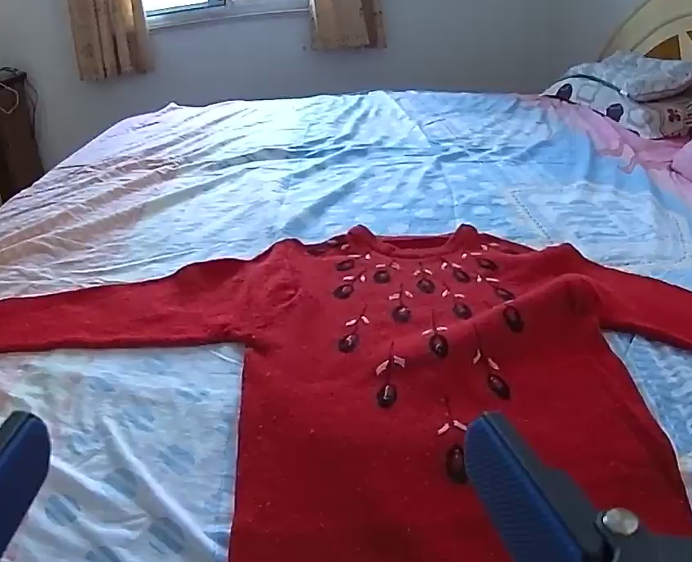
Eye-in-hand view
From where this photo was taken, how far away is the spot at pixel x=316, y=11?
Approximately 80.6 inches

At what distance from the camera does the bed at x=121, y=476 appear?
Approximately 12.8 inches

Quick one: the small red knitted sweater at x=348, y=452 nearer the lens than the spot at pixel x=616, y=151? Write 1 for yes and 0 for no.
1

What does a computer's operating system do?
It manages the computer's hardware and lets programs run and share its resources.

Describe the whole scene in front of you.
I'm in a bedroom, facing a bed with a pale blue, white and pink patterned sheet. A red long-sleeved sweater with dark oval decorations is spread out on it, with its sleeves stretched to either side. Behind the bed are a pale wall and a window with tan curtains, and there are patterned pillows at the right.

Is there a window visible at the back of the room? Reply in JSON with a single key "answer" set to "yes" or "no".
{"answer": "yes"}

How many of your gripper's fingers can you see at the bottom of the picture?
I can see two gripper fingers.

